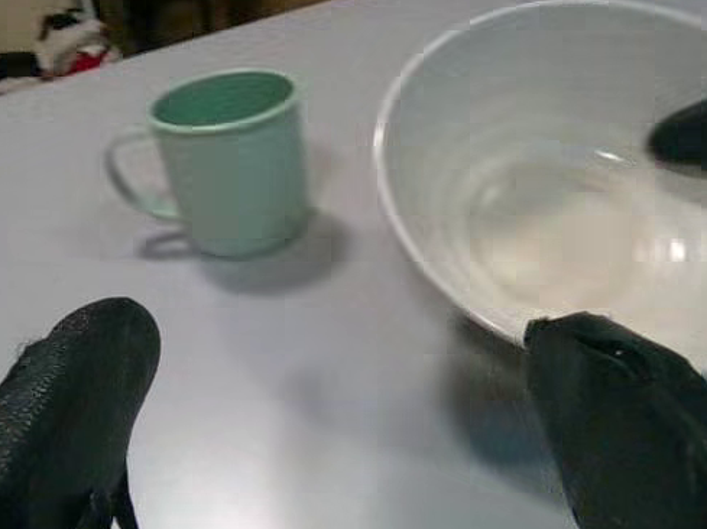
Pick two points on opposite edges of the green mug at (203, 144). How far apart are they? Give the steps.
Real size ≈ 10.1 cm
Edges: (197, 78), (214, 255)
Size in pixels = √((214 - 197)² + (255 - 78)²) = 178 px
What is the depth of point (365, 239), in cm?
32.3
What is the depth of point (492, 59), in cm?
23.5
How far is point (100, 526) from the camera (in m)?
0.075
